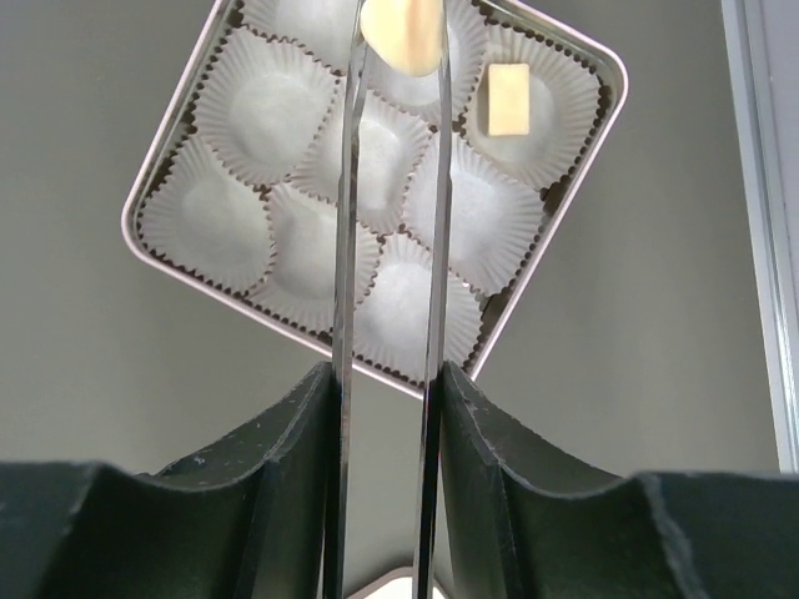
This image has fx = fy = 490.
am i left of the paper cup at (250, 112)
no

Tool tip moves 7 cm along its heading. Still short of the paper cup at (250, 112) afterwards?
yes

